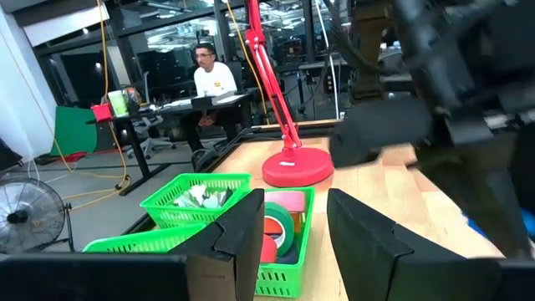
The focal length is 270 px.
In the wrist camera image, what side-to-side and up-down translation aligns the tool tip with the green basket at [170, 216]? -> Left 6.5 inches; down 7.1 inches.
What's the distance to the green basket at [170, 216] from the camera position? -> 16.5 inches.
